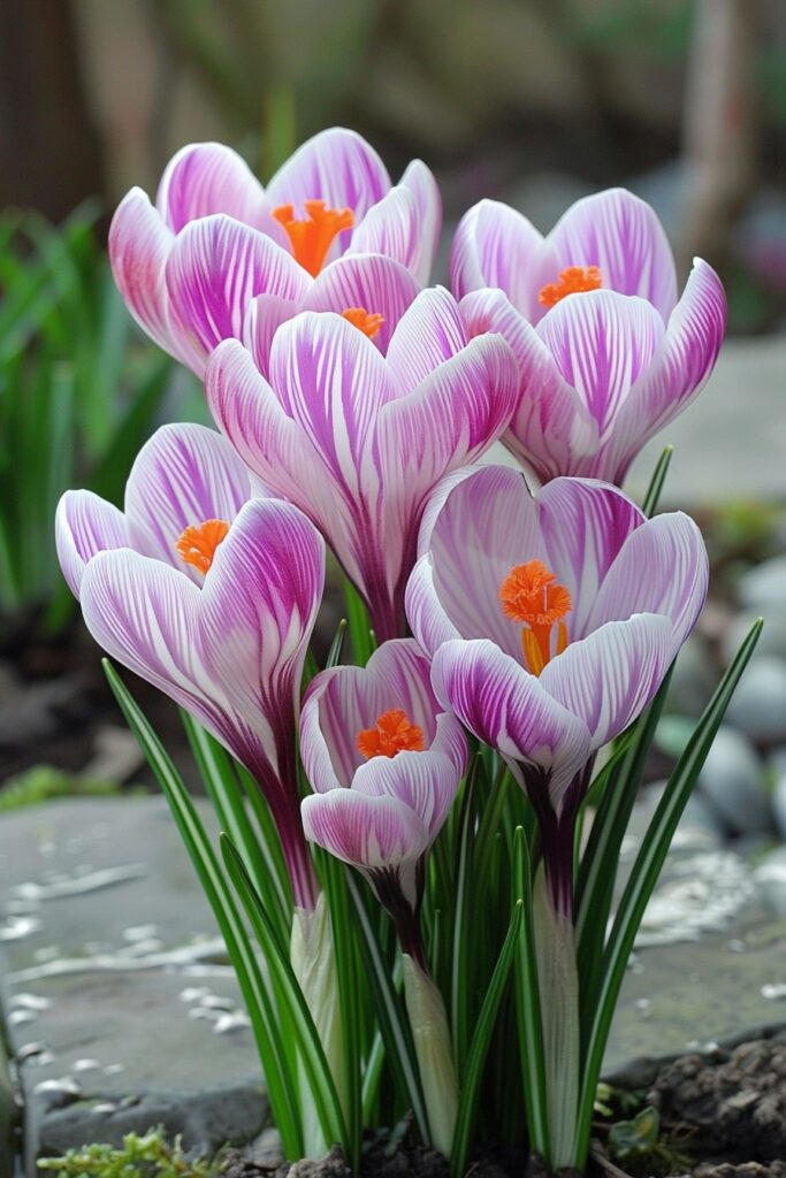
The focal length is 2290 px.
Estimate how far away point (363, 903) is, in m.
0.362
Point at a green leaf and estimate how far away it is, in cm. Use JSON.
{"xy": [647, 879], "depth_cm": 37.2}
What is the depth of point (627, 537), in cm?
34.3
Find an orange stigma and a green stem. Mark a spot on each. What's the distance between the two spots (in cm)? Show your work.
Orange stigma: at (536, 610), depth ~ 33.4 cm
Green stem: at (558, 1019), depth ~ 36.3 cm
Difference in the image plane ~ 6.5 cm
Depth difference = 36.3 - 33.4 = 2.9 cm
Distance = sqrt(difference in the image plane**2 + depth difference**2) = sqrt(6.5**2 + 2.9**2) = 7.1 cm
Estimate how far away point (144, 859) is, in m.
0.558
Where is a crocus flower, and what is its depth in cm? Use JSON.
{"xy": [389, 819], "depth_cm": 33.2}
